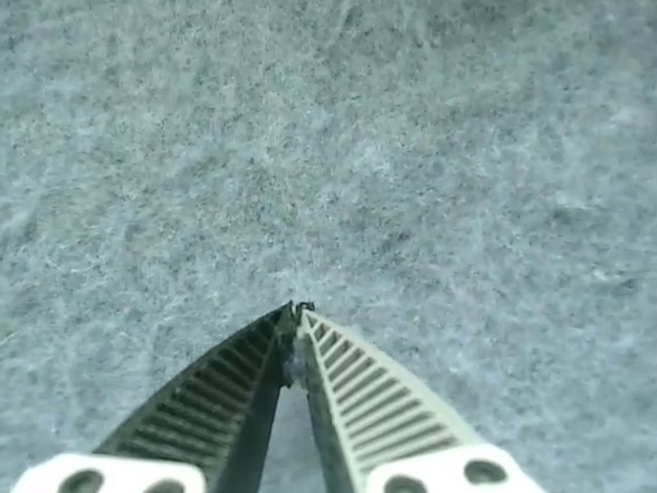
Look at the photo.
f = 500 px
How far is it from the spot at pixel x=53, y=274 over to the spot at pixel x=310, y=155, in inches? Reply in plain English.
The spot at pixel x=53, y=274 and the spot at pixel x=310, y=155 are 3.2 in apart.
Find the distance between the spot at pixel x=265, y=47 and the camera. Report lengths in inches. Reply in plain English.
From where the picture was taken, the spot at pixel x=265, y=47 is about 5.7 in away.
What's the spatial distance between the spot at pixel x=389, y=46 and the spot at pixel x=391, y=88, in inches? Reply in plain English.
The distance separating the spot at pixel x=389, y=46 and the spot at pixel x=391, y=88 is roughly 0.5 in.
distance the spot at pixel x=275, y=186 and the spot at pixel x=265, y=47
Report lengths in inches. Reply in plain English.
The estimated distance from the spot at pixel x=265, y=47 to the spot at pixel x=275, y=186 is 1.6 in.
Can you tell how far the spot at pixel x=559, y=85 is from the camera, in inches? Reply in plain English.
Measured from the camera, the spot at pixel x=559, y=85 is 5.4 in away.
